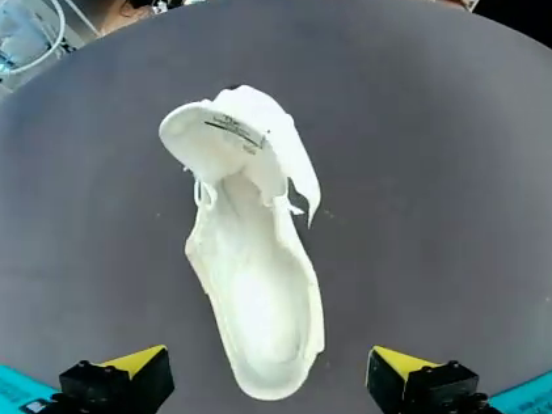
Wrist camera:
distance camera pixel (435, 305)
25 centimetres or so.
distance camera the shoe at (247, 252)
20 centimetres or so.
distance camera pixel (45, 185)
33 centimetres or so.
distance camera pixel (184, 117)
13 centimetres or so.
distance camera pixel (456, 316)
25 centimetres or so.
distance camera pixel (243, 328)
19 centimetres or so.
